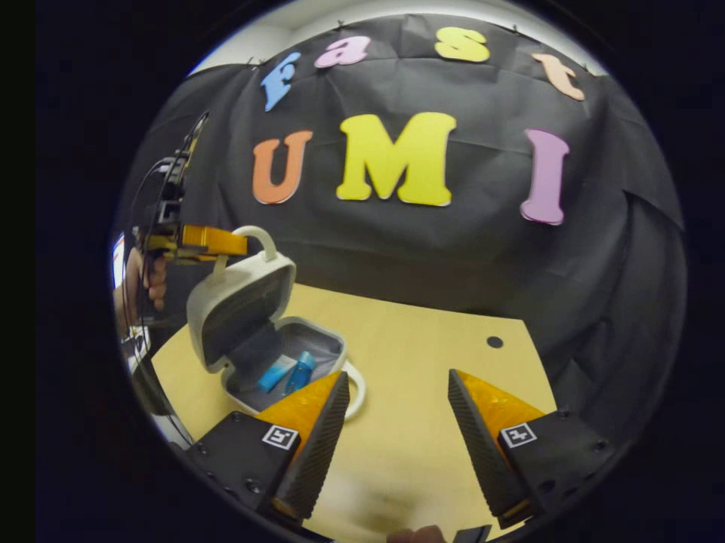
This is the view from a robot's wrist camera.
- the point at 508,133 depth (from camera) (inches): 18
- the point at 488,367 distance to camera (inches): 18
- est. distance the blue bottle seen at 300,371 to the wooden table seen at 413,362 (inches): 10
